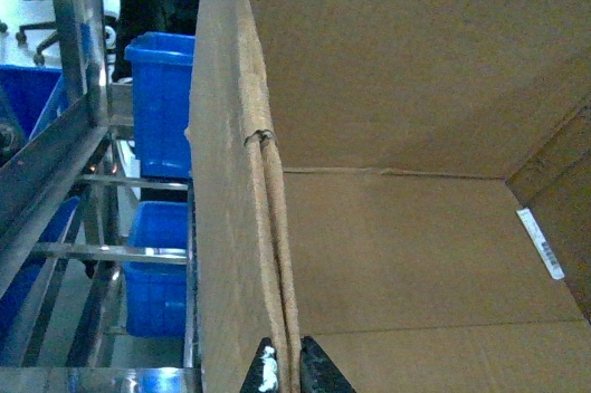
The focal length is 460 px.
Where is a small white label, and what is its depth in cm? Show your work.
Position in the image: (541, 245)
Endpoints: (522, 209), (560, 279)
Span in pixels = sqrt((560 - 522)^2 + (279 - 209)^2) = 80 px
Actual span ≈ 6.8 cm
Depth = focal length * actual span / span in pixels = 460 * 6.8 / 80 = 39.1 cm
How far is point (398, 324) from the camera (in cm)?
31.7
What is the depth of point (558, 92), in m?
0.333
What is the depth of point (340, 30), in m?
0.270
